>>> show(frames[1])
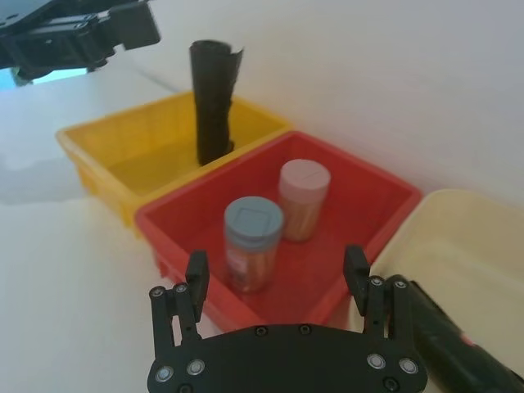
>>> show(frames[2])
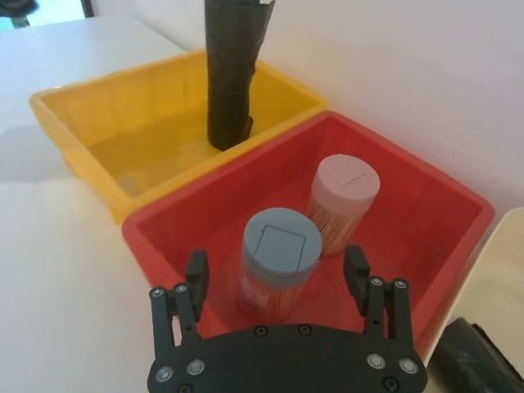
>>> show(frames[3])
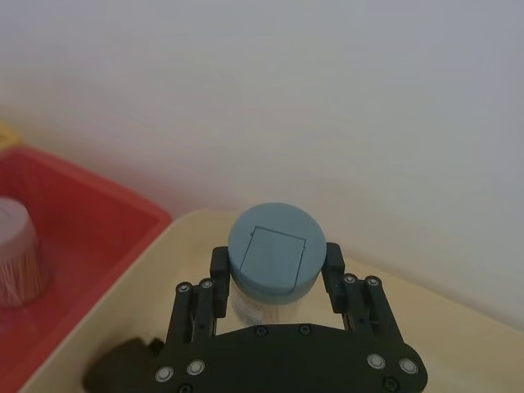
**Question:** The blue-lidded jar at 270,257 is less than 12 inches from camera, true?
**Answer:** Yes.

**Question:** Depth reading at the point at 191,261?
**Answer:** 11.9 inches.

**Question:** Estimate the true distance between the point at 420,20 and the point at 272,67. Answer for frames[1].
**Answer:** 8.0 inches.

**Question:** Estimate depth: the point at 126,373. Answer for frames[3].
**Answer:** 8.2 inches.

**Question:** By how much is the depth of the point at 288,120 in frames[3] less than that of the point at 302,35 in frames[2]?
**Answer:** 5.2 inches.

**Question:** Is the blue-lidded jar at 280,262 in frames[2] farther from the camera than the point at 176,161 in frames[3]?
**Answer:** No.

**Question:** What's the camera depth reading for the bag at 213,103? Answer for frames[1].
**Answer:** 15.2 inches.

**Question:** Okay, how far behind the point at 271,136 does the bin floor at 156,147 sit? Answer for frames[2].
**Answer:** 2.9 inches.

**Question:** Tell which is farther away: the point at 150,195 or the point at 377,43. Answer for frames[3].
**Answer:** The point at 150,195.

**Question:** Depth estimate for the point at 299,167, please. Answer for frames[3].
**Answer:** 9.9 inches.

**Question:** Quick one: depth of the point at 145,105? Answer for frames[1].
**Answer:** 17.2 inches.

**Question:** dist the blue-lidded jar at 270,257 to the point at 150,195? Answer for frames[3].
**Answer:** 8.9 inches.

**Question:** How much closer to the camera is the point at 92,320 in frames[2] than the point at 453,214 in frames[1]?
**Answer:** 4.4 inches.

